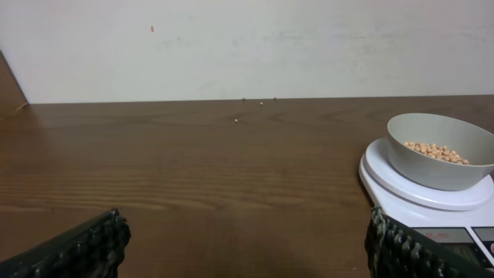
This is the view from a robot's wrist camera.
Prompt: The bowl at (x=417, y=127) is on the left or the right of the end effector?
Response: Right.

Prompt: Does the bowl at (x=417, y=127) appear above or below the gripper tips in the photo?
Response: Above.

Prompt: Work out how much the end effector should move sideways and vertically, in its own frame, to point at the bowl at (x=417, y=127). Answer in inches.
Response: 9.2 inches right, 2.5 inches down.

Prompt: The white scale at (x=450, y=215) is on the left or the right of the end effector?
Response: Right.

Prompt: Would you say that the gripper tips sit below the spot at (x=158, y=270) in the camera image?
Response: No.

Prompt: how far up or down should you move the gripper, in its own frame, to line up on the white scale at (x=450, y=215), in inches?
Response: 4.8 inches down.

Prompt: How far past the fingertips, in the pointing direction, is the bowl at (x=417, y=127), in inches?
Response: Around 9.6 inches.

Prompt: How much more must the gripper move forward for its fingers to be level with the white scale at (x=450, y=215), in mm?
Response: Around 135 millimeters.

